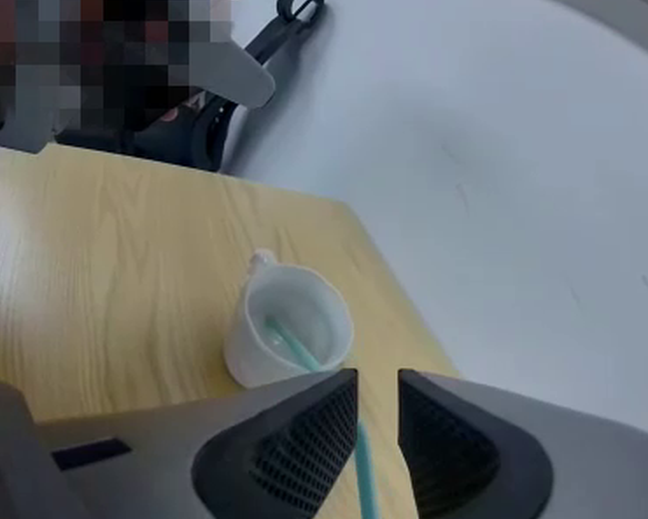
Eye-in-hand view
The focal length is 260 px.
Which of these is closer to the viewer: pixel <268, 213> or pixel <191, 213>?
Pixel <191, 213> sits closer.
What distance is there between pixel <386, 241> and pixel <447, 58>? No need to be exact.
Roughly 16 inches in a straight line.
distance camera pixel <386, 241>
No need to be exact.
Looks like 21 inches.
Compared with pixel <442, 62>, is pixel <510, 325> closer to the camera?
yes
